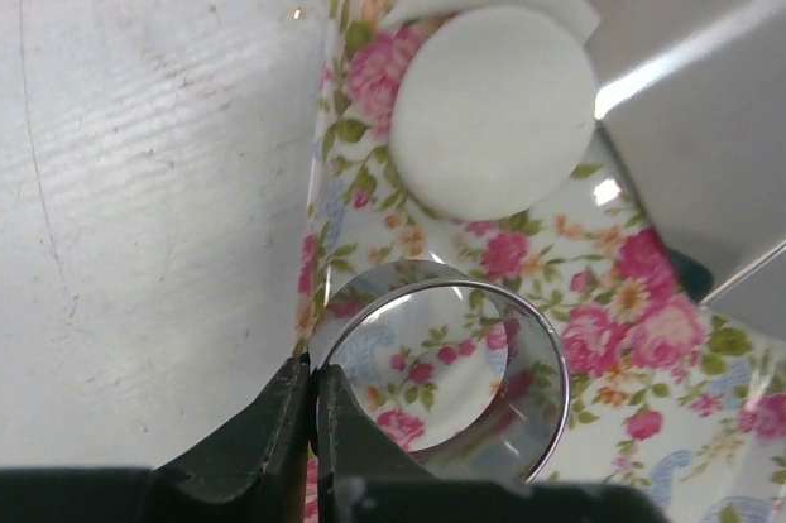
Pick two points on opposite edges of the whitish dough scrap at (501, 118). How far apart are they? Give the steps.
True span ≈ 6.4 cm
Edges: (407, 71), (581, 158)
Apparent span = √((581 − 407)² + (158 − 71)²) = 195 px
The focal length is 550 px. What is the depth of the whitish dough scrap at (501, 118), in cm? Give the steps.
Depth = focal length × true span ÷ apparent span = 550 × 6.4 ÷ 195 = 18.1 cm
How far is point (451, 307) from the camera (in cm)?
19.4
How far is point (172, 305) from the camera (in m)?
0.18
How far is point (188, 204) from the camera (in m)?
0.17
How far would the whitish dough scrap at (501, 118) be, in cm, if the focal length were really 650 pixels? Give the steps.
Depth = focal length × true span ÷ apparent span = 650 × 6.4 ÷ 195 = 21.3 cm
